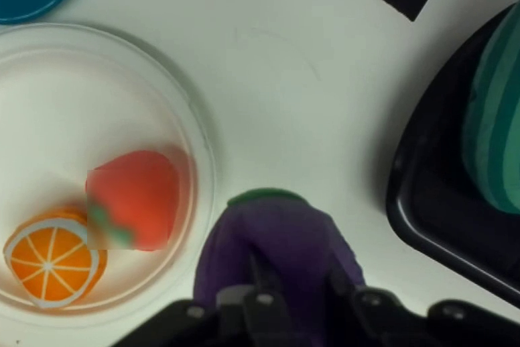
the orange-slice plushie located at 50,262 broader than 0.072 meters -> No
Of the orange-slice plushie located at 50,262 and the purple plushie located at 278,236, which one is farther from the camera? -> The orange-slice plushie
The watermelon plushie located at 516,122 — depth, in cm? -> 24.5 centimeters
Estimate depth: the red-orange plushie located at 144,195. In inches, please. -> 10.3 inches
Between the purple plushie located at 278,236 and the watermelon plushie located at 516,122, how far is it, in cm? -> 16.7 centimeters
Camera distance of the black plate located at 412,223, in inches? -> 11.5 inches
